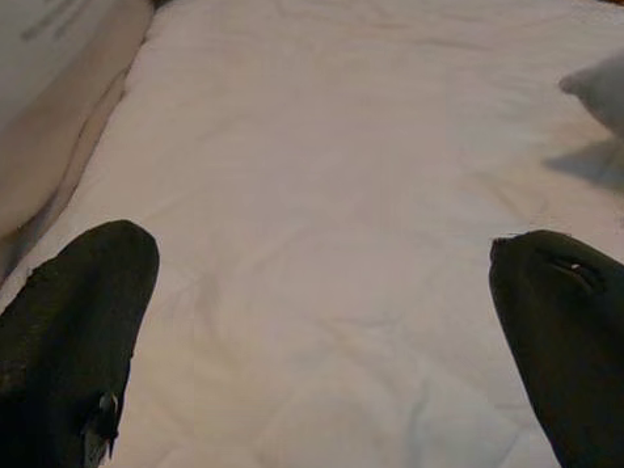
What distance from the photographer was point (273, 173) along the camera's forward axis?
1.700 feet

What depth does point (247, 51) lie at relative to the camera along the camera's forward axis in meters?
0.819

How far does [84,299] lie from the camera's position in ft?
0.233

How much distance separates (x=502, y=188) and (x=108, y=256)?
429 millimetres

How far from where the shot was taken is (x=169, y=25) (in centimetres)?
98.4

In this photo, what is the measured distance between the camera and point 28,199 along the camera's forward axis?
0.486 metres

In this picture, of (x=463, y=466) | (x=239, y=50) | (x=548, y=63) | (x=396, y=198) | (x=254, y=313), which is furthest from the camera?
(x=239, y=50)

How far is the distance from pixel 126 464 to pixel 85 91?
0.526m

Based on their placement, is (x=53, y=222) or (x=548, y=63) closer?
(x=53, y=222)

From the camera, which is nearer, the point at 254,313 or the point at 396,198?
the point at 254,313

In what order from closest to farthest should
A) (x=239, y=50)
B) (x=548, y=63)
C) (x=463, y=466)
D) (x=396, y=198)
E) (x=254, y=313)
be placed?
1. (x=463, y=466)
2. (x=254, y=313)
3. (x=396, y=198)
4. (x=548, y=63)
5. (x=239, y=50)

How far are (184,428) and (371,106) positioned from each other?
16.69 inches

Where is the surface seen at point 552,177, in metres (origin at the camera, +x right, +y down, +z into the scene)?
(0.204, -0.048, 0.469)

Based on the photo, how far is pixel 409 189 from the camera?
476 millimetres

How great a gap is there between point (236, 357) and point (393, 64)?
1.651 feet

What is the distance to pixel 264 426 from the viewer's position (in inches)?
12.35

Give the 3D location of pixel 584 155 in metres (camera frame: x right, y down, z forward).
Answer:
(0.241, -0.070, 0.490)

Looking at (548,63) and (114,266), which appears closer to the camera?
(114,266)

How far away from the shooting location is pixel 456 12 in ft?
2.844

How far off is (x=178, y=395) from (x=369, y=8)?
31.25 inches

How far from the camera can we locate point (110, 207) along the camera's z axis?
499 mm

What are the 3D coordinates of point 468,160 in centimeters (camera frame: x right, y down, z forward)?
(14.4, -6.7, 50.5)

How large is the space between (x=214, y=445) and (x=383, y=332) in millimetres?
125
